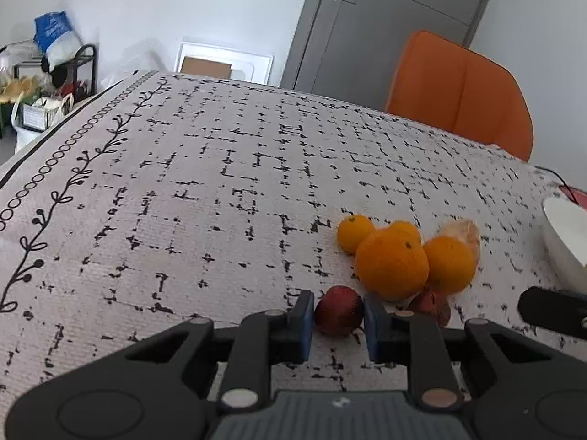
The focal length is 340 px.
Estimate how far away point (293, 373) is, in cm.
14.0
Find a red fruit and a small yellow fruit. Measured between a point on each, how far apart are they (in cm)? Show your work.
Red fruit: at (339, 309), depth ≈ 13.6 cm
Small yellow fruit: at (357, 227), depth ≈ 20.9 cm
Difference in the image plane ≈ 3.3 cm
Depth difference = 20.9 - 13.6 = 7.3 cm
Straight-line distance = sqrt(difference in the image plane^2 + depth difference^2) = sqrt(3.3^2 + 7.3^2) = 8.0 cm
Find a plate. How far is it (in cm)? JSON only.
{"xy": [576, 237], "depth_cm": 34.2}
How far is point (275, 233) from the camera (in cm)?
20.7
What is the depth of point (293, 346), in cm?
9.4
